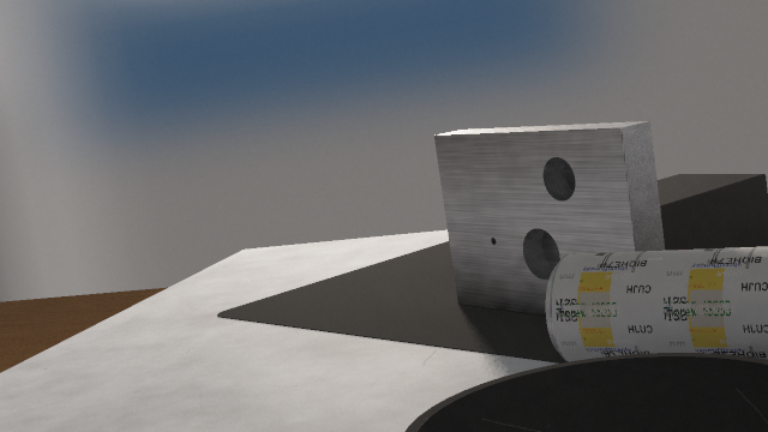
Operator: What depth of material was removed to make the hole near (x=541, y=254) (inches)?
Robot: ~0.6 inches
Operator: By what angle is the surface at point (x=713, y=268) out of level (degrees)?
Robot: ~35°
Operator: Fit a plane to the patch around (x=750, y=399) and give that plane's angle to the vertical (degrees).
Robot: ~27°
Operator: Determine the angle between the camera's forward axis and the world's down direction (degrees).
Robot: ~82°
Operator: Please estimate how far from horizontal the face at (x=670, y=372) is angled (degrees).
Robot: ~73°
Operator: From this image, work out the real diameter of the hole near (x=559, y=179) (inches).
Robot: ~1.0 inches
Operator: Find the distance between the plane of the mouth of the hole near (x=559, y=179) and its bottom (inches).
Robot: ~0.6 inches
